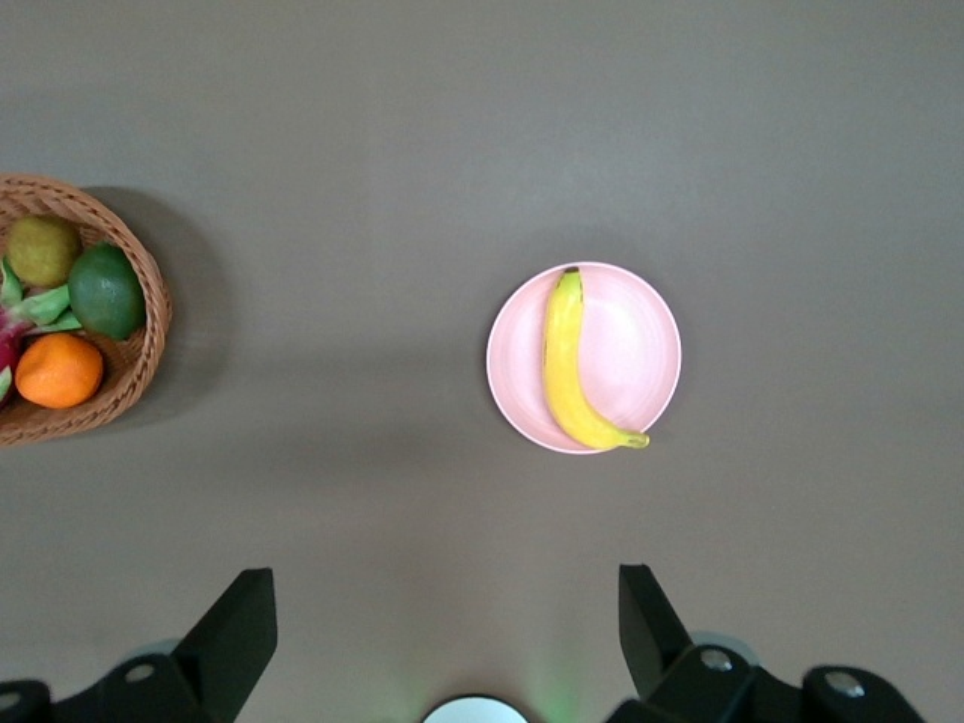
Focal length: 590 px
**From the fingertips, how far forward (along the gripper axis) is the banana at [570, 407], in m? Answer in JSON.**
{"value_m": 0.423}

**Check: the banana at [570, 407] lies to the left of the end effector? Answer in JSON.**
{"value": false}

